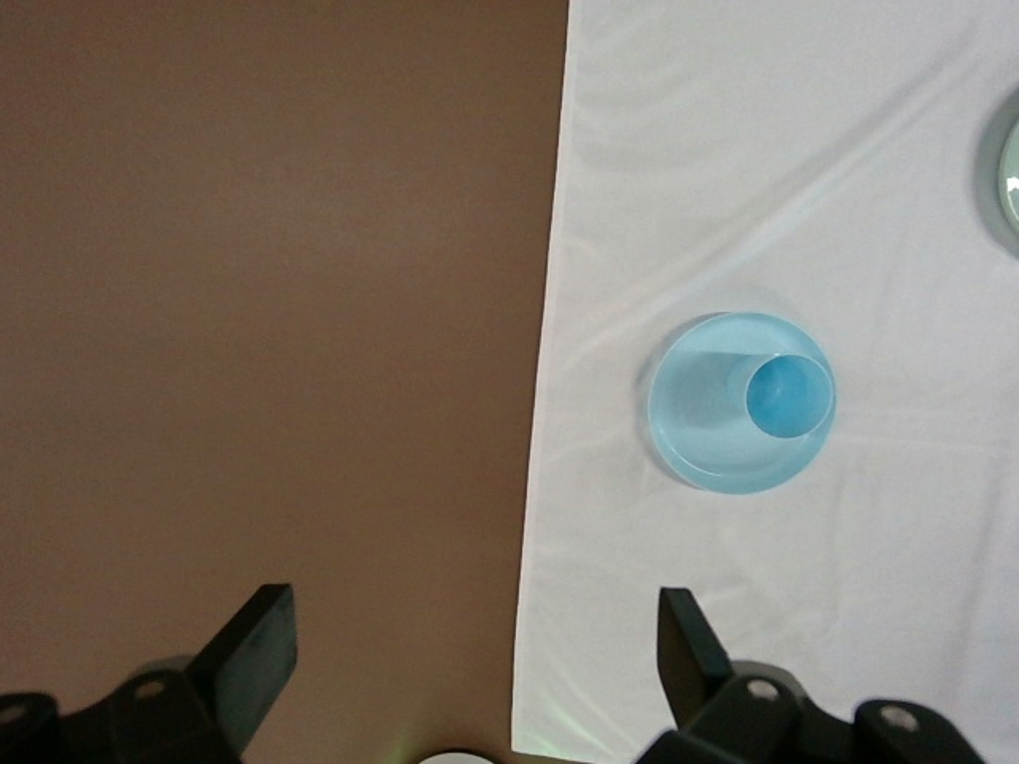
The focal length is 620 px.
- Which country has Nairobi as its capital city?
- Nairobi is the capital city of Kenya.
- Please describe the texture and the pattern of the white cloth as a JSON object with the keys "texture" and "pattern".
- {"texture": "lightly creased", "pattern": "plain"}
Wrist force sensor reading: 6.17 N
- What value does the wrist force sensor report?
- 6.17 N
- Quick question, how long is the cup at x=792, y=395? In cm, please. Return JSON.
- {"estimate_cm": 13.6}
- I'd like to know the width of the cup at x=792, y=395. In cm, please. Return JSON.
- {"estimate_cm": 6.4}
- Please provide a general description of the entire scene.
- The photo looks down on a brown surface on the left and a white cloth on the right. A light blue cup stands on a light blue plate on the cloth, and part of a pale green object appears at the right edge. Two dark gripper fingers extend into view from the bottom.
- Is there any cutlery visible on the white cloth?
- No, there is none.
